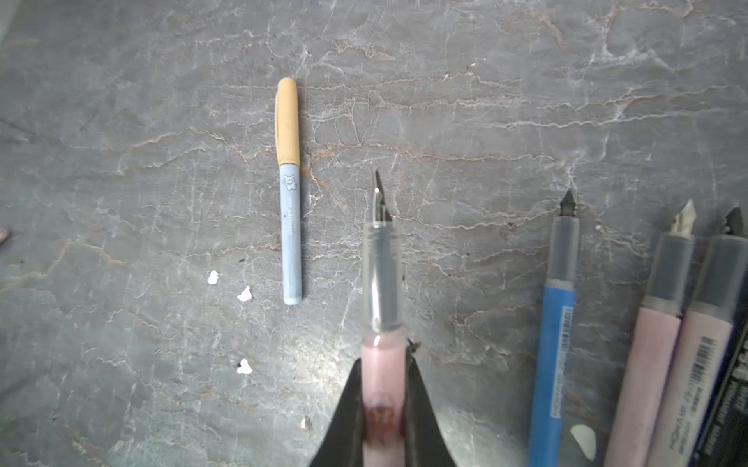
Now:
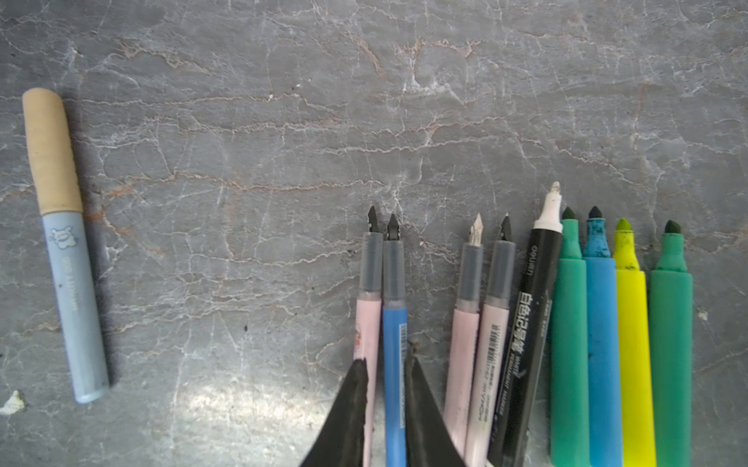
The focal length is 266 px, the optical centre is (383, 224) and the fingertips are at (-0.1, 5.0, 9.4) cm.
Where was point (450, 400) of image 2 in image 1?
[627, 412]
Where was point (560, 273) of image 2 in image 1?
out of view
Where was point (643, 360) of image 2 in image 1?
out of view
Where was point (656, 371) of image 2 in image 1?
out of view
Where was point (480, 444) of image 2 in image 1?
out of view
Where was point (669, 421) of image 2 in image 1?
out of view
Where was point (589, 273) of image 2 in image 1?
out of view
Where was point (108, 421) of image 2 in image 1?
[297, 325]
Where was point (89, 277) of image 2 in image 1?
[298, 214]
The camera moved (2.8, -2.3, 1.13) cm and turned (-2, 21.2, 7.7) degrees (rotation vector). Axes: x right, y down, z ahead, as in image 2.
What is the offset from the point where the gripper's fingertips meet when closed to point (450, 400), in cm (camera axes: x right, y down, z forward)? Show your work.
Match in image 1: (627, 412)
Lens distortion: small
With the camera's turn undone = (627, 412) rotated by (2, -21.2, -7.7) degrees = (500, 339)
Shift in y = 339 - 400 = -61 px
Pixels from centre = 339 - 224 = 115 px
Depth = (focal length * move down - pixels from centre * move ahead) / shift = (266 * (-2.3) - 115 * 1.13) / (-61) = (-611.8 - 129.95) / (-61) = -741.75 / (-61) = 12.2 cm
Right of the camera: about 3.1 cm
Down from the camera: about 7.6 cm
From the fingertips = (right, down, depth) - fingertips = (3.1, 7.6, 12.2) - (-0.1, 5.0, 9.4) = (3.2, 2.6, 2.8) cm
Would closing now pinch that exact spot? no
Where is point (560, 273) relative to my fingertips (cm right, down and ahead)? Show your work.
Match in image 1: out of view, so can't triangulate
Depth: about 13.1 cm
Right of the camera = (x - centre x) * depth / focal length = (560 - 383) * 13.1 / 266 = 8.7 cm
Down from the camera = (y - centre y) * depth / focal length = (273 - 224) * 13.1 / 266 = 2.4 cm
From the fingertips = (right, down, depth) - fingertips = (8.7, 2.4, 13.1) - (-0.1, 5.0, 9.4) = (8.8, -2.6, 3.7) cm
Would closing now pinch that exact spot? no
